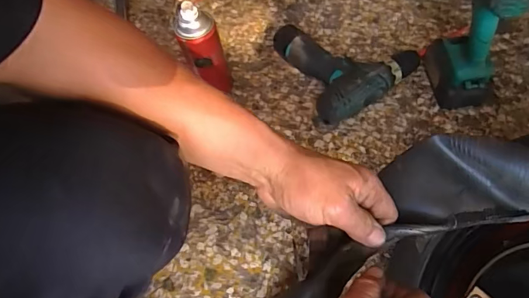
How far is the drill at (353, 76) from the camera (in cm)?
69.1
